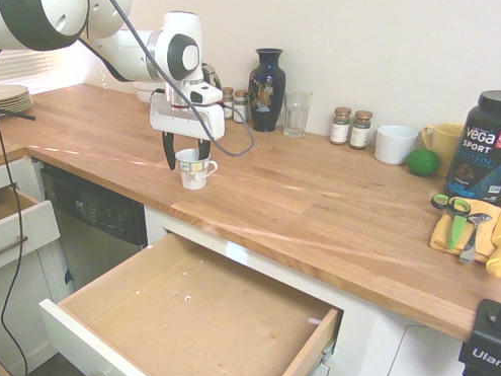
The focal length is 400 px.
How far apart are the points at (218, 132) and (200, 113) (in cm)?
5.7
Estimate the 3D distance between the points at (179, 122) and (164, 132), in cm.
6.5
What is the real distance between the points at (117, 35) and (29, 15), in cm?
41.7
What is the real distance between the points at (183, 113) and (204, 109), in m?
0.071
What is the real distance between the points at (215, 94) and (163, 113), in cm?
14.9
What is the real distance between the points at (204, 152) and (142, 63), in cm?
24.8
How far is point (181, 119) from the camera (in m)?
0.907
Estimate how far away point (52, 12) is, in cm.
38.3
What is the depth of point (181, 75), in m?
0.769
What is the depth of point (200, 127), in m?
0.882
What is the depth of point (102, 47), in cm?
71.4
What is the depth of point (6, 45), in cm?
42.7
